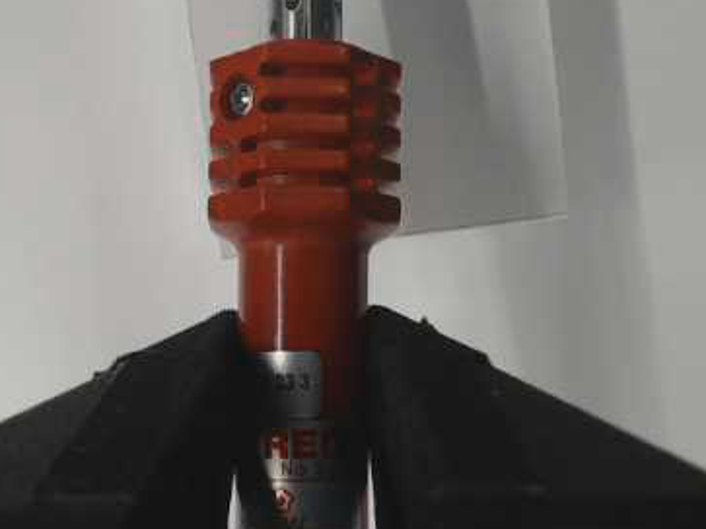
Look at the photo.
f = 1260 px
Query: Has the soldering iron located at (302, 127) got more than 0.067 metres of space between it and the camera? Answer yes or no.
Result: yes
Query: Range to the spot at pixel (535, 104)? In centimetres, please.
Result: 19.2 centimetres
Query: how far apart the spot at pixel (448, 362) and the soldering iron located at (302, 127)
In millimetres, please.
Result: 39 millimetres
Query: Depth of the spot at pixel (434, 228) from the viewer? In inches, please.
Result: 7.7 inches
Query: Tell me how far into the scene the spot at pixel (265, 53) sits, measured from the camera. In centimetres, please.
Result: 15.4 centimetres
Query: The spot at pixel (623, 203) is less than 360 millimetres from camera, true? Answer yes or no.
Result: yes
